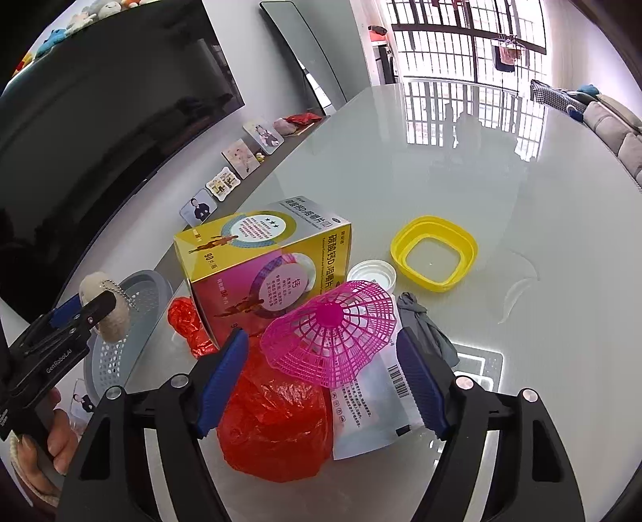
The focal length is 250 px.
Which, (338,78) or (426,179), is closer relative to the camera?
(426,179)

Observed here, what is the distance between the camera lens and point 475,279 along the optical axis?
0.185 meters

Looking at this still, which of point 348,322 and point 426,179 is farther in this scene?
point 426,179

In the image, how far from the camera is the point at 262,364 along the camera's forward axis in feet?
0.430

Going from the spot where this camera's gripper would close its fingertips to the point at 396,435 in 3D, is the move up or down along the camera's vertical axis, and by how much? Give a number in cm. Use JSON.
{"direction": "down", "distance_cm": 4.8}

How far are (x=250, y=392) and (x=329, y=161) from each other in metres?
0.344

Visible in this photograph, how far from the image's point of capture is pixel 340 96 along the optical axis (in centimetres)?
169.3

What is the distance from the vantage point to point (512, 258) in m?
0.185

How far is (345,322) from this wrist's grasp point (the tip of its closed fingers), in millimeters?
16

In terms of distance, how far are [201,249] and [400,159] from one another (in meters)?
0.304

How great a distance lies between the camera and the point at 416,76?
2.415 metres

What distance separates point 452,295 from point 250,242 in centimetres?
16.0

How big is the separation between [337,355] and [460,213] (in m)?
0.208

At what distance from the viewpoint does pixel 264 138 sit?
1263 mm

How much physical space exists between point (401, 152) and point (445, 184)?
4.09 inches

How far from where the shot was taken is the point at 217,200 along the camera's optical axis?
1.081 meters

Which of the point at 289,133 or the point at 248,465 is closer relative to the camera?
the point at 248,465

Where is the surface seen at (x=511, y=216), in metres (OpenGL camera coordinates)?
(0.216, 0.065, -0.214)

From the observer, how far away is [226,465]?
138mm

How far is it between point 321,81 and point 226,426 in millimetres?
2076

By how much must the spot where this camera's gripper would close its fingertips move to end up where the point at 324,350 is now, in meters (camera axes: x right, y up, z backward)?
(0.001, -0.005, 0.001)

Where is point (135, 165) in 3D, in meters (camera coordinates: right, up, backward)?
(-0.716, 0.419, -0.686)

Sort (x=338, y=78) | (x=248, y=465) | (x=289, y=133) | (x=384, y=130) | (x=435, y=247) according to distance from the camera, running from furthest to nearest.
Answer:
(x=338, y=78), (x=289, y=133), (x=384, y=130), (x=435, y=247), (x=248, y=465)

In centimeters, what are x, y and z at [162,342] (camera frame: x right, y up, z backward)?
(-17.6, -7.6, -22.8)

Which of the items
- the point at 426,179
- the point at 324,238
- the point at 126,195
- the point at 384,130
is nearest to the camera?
the point at 324,238

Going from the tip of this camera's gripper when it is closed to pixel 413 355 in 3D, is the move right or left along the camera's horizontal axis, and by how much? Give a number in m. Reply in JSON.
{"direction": "right", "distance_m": 0.036}

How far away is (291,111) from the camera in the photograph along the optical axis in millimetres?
1563
